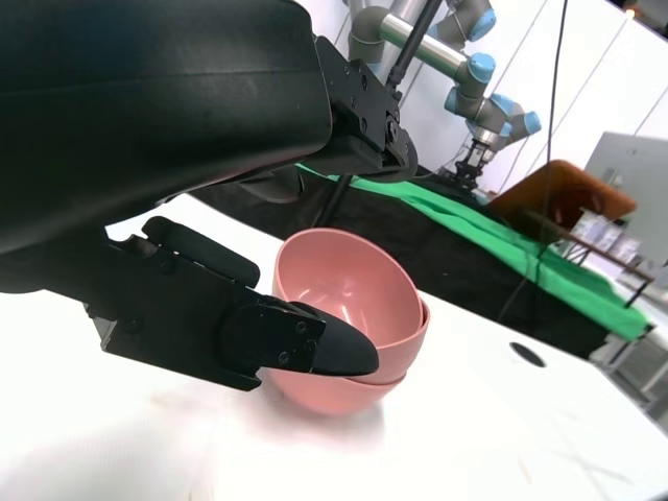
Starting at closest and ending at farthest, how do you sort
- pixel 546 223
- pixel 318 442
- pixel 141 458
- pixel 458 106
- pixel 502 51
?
1. pixel 141 458
2. pixel 318 442
3. pixel 546 223
4. pixel 458 106
5. pixel 502 51

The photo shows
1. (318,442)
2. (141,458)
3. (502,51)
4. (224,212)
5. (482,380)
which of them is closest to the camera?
(141,458)

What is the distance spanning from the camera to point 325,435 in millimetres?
296

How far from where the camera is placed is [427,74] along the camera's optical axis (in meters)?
1.92

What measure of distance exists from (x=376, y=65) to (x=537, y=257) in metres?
0.87

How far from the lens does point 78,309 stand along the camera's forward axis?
295 mm

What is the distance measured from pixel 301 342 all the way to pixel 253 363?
17 mm

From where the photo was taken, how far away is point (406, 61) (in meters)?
0.77

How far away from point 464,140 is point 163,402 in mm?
2051

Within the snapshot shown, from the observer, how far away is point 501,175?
2106 millimetres

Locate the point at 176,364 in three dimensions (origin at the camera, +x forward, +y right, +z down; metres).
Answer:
(0.096, -0.038, 0.027)

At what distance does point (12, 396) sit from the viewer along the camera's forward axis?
0.22 metres

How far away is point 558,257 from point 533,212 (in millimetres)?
142

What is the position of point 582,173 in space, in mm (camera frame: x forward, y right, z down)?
(1010, 598, -189)

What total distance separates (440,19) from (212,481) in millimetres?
1857

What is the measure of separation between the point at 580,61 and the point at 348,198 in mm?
1807

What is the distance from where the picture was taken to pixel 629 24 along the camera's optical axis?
1.94 m

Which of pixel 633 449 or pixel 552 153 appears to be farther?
pixel 552 153

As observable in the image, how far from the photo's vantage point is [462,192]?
4.497 feet

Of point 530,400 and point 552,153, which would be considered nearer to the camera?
point 530,400

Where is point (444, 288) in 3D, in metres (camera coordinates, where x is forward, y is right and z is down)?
(0.927, 0.233, 0.085)

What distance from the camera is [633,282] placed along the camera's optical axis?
1.61 metres

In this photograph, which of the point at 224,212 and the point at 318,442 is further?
the point at 224,212
